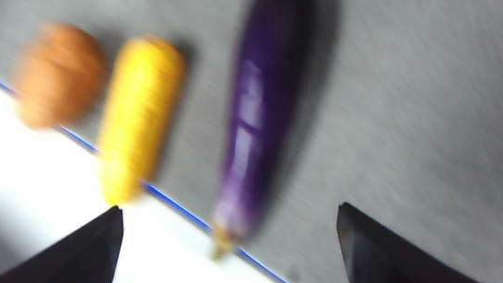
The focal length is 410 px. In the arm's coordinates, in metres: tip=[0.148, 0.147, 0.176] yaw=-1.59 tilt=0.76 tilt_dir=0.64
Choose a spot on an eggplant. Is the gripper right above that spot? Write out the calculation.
Eggplant: at (274, 45)
Where the gripper would land: (356, 212)
Error right in the image ≈ -0.032 m
Error up in the image ≈ 0.098 m
Image right, in the arm's axes = (cos(yaw), sin(yaw)) = (cos(-1.59), sin(-1.59)) = (-0.019, -1.000)
Image up, in the arm's axes = (-sin(yaw), cos(yaw)) = (1.000, -0.019)
Move = error right × image right + error up × image up = -0.032 × (-0.019, -1.000) + 0.098 × (1.000, -0.019) = (0.099, 0.030) m
Goal = tip + move = (0.148, 0.147) + (0.099, 0.030) = (0.247, 0.177) m
Length of the move = √(0.099² + 0.030²) = 0.103 m
Lined up (within 0.02 m)? 0.103 ≥ 0.02, so no
